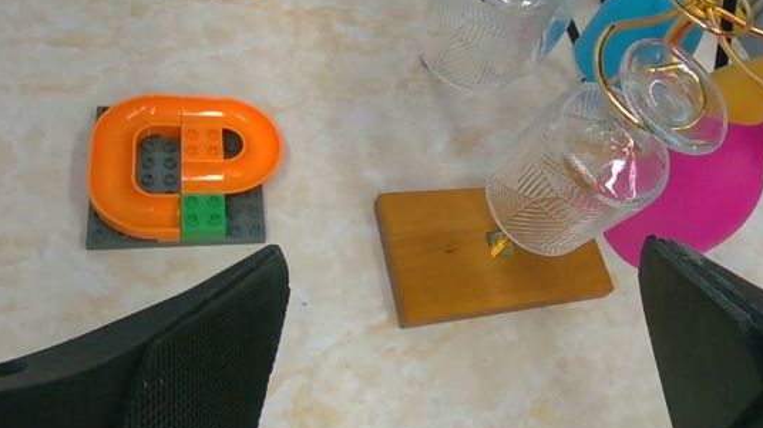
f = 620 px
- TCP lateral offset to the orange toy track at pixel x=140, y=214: 25 cm left
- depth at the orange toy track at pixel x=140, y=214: 45 cm
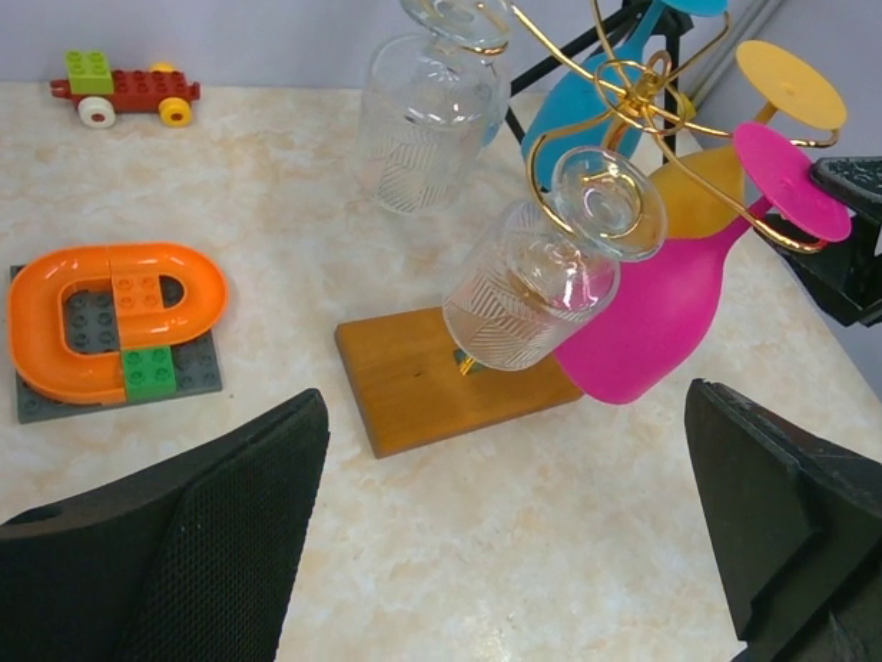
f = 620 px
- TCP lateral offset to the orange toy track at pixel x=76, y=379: 30 cm left
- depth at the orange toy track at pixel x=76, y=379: 42 cm
